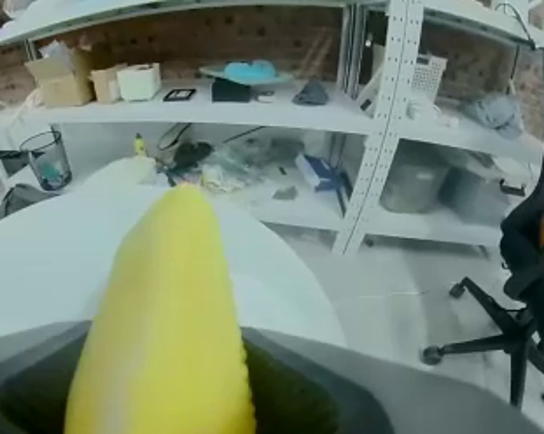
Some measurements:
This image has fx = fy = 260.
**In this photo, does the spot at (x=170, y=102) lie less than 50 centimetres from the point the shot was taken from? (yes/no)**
No.

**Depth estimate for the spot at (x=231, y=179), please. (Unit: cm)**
116.5 centimetres, roughly.

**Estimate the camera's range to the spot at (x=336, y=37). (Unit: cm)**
Its depth is about 121.4 centimetres.

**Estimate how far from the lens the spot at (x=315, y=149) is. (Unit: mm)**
Roughly 1501 millimetres.

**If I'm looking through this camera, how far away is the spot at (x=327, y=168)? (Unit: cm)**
It's about 129.7 centimetres away.

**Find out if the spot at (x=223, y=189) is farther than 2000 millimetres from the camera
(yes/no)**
No.

